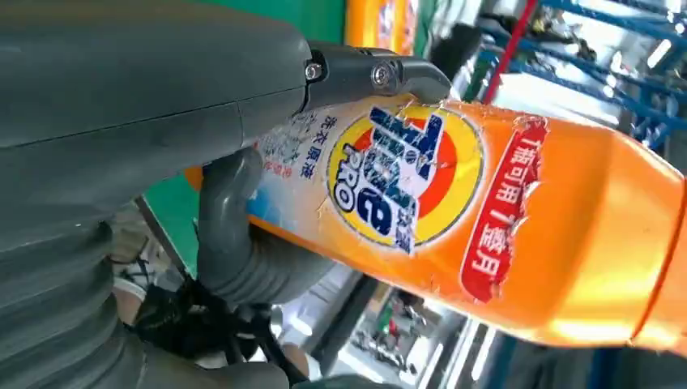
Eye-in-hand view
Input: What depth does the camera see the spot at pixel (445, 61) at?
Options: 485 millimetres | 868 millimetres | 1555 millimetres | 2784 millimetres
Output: 868 millimetres
